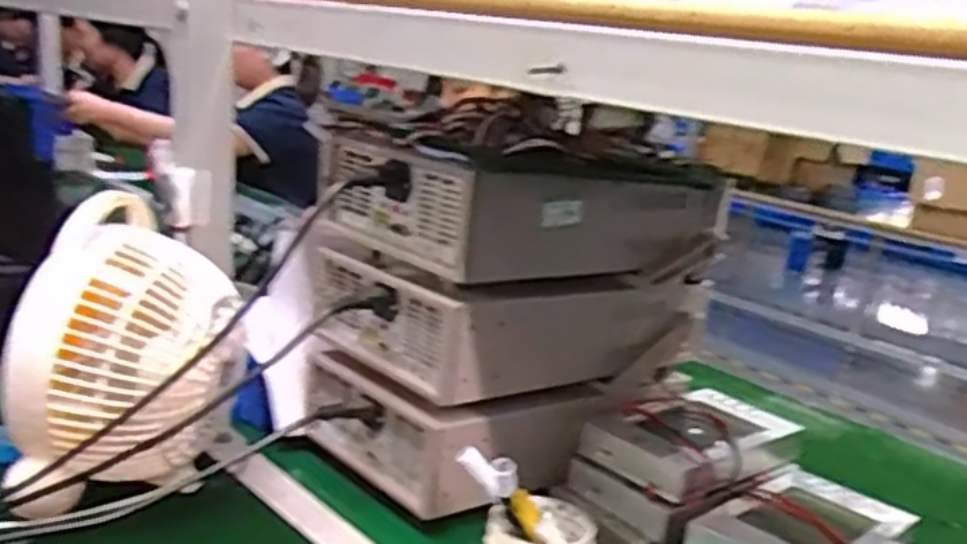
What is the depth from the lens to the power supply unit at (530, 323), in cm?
90.5
